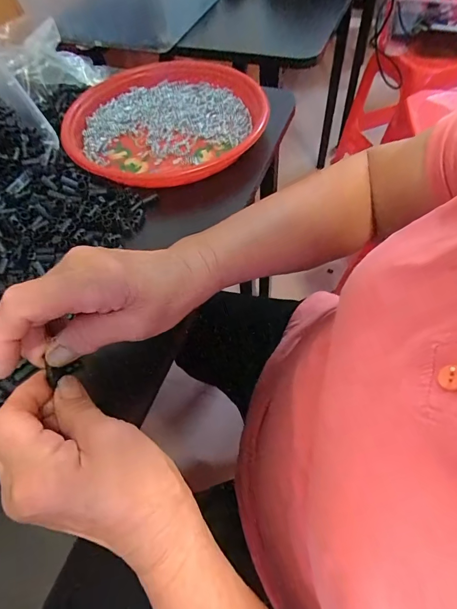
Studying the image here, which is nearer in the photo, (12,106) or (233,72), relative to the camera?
(12,106)

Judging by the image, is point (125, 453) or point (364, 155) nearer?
point (125, 453)

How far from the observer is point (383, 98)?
1420 millimetres

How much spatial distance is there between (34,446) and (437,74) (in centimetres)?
137.3

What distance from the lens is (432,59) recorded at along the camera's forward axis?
109.9 centimetres

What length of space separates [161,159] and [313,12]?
0.70m

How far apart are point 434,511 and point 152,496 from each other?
0.13m

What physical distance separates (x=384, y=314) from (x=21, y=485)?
0.21 m

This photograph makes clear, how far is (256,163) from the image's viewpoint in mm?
424

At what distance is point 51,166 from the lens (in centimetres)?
38.7

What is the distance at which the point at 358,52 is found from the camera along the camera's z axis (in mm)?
1362

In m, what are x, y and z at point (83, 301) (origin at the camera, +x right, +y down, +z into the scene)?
(-0.079, -0.002, 0.203)

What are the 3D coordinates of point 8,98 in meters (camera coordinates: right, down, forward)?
(-0.219, -0.206, 0.370)

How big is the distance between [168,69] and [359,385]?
0.49 metres

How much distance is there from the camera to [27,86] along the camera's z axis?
45.3cm

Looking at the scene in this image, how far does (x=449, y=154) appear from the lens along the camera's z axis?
26.2 centimetres

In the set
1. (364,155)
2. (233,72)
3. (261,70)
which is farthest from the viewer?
(261,70)

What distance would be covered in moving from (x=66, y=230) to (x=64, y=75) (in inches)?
10.30

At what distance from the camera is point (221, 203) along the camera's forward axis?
425mm

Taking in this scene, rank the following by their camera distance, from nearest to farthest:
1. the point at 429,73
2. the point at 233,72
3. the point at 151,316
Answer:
the point at 151,316 → the point at 233,72 → the point at 429,73

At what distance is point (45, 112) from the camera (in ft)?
1.50

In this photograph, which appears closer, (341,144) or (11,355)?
(11,355)

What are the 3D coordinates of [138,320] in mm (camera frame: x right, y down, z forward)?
(-54, 10, 223)
